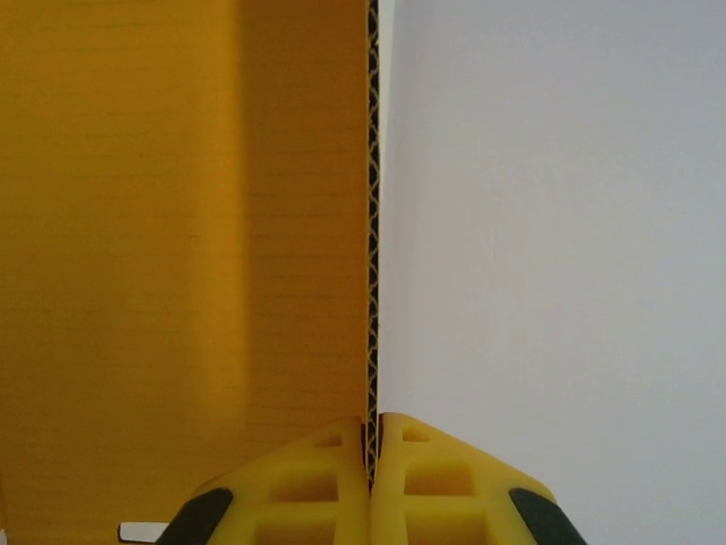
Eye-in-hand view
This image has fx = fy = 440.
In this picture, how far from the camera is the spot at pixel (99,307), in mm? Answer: 130 mm.
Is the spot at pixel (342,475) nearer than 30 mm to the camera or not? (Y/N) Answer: N.
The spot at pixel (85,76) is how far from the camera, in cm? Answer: 12.1 cm.
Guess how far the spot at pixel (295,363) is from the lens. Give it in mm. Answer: 129 mm.
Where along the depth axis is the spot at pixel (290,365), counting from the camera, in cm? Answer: 12.9 cm.
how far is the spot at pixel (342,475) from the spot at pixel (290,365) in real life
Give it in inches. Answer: 2.5 in.
